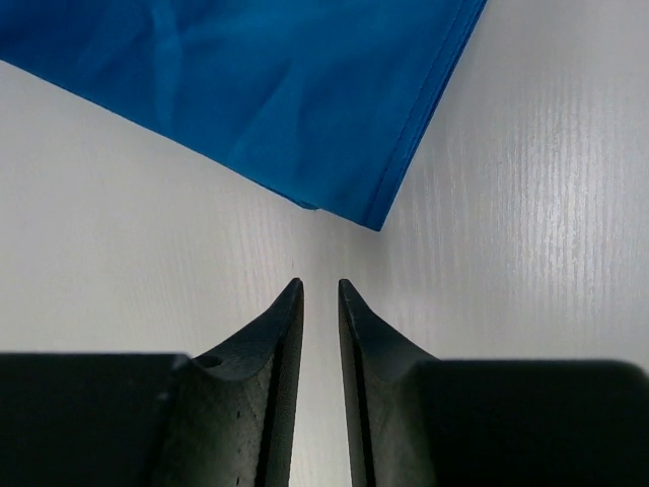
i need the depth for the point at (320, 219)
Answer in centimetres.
17.7 centimeters
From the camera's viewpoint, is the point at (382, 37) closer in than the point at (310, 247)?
yep
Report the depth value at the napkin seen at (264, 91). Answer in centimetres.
15.5 centimeters
